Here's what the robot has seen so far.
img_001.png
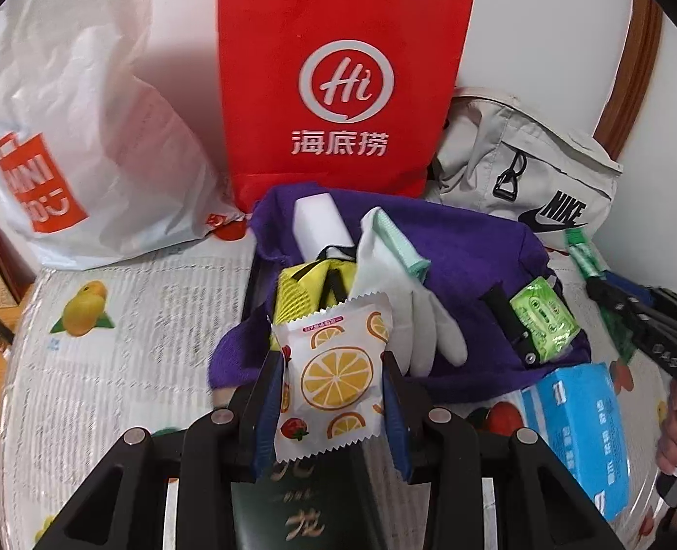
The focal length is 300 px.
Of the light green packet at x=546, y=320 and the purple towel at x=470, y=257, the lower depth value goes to the light green packet.
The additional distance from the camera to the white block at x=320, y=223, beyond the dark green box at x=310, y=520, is 0.126 m.
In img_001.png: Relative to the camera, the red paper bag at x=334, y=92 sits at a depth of 0.234 m.
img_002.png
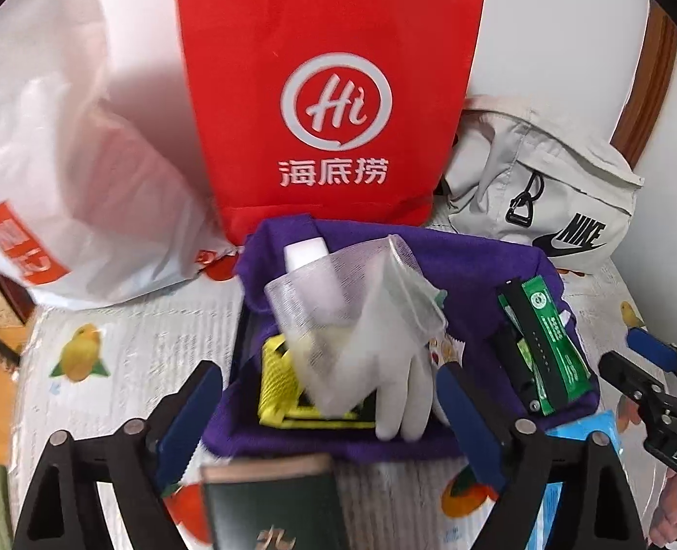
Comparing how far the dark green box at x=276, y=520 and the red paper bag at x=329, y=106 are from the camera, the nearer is the dark green box.
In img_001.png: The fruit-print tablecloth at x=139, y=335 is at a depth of 0.216 m.
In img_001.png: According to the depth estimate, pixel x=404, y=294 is 0.213 m from the camera.
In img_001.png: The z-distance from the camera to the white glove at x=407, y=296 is 0.213 m.
